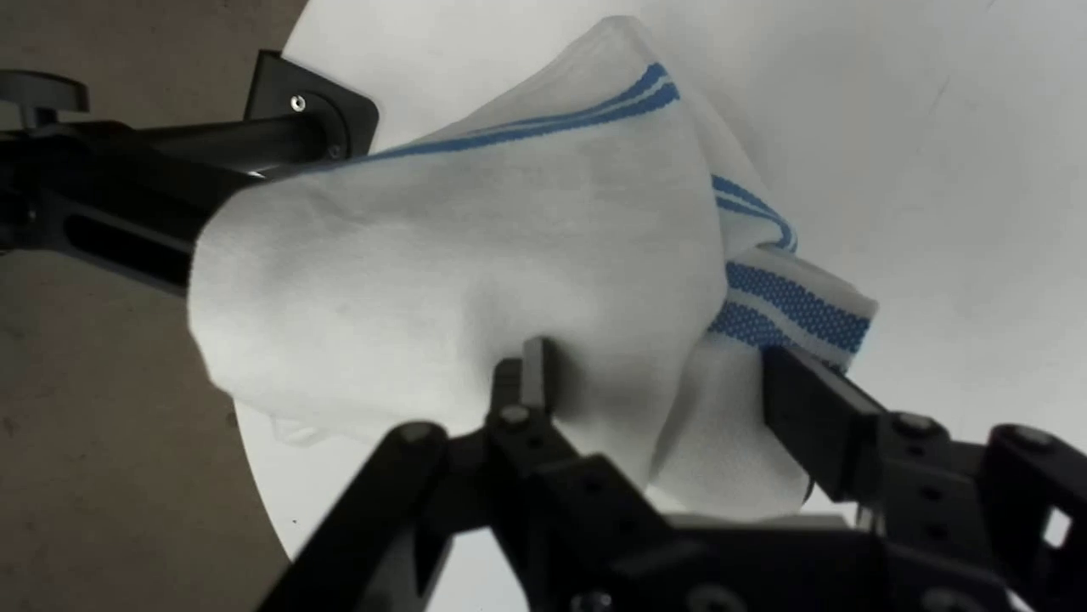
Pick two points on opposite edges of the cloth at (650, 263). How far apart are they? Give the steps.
Real size: about 17.0 cm
Edges: (273, 182), (873, 312)
Size in the image = sqrt((873 - 273)^2 + (312 - 182)^2) = 614 px
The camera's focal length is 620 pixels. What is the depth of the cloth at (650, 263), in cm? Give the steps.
Depth = focal length * real size / size in the image = 620 * 17.0 / 614 = 17.2 cm
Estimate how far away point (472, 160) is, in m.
0.180
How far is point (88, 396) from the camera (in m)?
1.615
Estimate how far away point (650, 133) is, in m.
0.176
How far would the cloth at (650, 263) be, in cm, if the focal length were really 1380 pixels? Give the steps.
Depth = focal length * real size / size in the image = 1380 * 17.0 / 614 = 38.2 cm
